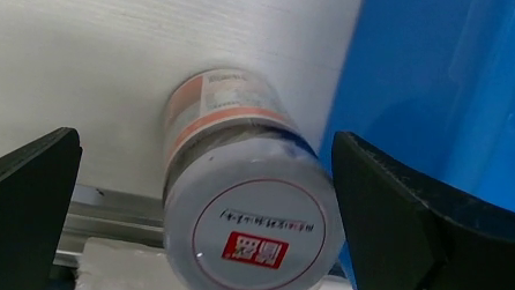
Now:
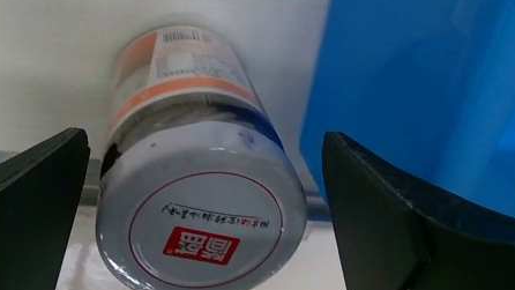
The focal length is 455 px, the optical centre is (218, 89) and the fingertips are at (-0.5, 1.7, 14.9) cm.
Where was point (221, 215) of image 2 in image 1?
[271, 219]
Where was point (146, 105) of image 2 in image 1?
[200, 131]
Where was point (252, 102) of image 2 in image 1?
[290, 125]
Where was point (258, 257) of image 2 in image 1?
[305, 261]
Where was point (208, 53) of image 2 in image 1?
[249, 89]
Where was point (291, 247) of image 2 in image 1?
[334, 251]
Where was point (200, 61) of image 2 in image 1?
[243, 95]
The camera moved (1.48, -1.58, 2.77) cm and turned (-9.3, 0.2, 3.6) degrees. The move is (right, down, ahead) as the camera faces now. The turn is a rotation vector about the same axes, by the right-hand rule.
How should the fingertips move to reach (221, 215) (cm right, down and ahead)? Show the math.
In image 1: (271, 219)
Lens distortion: small
Without the rotation = (271, 219) rotated by (9.3, -0.2, -3.6) degrees = (273, 139)
Disparity in y = 139 - 215 = -76 px
Pixels from centre = 139 - 89 = 50 px
Depth = (focal length × move down - pixels from centre × move ahead) / disparity = (455 × (-1.58) - 50 × 2.77) / (-76) = (-718.9 - 138.5) / (-76) = -857.4 / (-76) = 11.3 cm
Right of the camera = (x - centre x) × depth / focal length = (221 - 218) × 11.3 / 455 = 0.1 cm
Down from the camera = (y - centre y) × depth / focal length = (215 - 89) × 11.3 / 455 = 3.1 cm
From the fingertips = (right, down, depth) - fingertips = (0.1, 3.1, 11.3) - (-0.5, 1.7, 14.9) = (0.6, 1.4, -3.6) cm
Between the fingers? no
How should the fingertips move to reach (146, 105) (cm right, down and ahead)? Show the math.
In image 1: (200, 131)
Lens distortion: small
Without the rotation = (200, 131) rotated by (9.3, -0.2, -3.6) degrees = (199, 58)
Disparity in x = 199 - 146 = 53 px
Pixels from centre = 199 - 218 = -19 px
Depth = (focal length × move right - pixels from centre × move ahead) / disparity = (455 × 1.48 - (-19) × 2.77) / 53 = (673.4 - (-52.63)) / 53 = 726.03 / 53 = 13.7 cm
Right of the camera = (x - centre x) × depth / focal length = (146 - 218) × 13.7 / 455 = -2.2 cm
Down from the camera = (y - centre y) × depth / focal length = (105 - 89) × 13.7 / 455 = 0.5 cm
From the fingertips = (right, down, depth) - fingertips = (-2.2, 0.5, 13.7) - (-0.5, 1.7, 14.9) = (-1.7, -1.2, -1.2) cm
Between the fingers? maybe
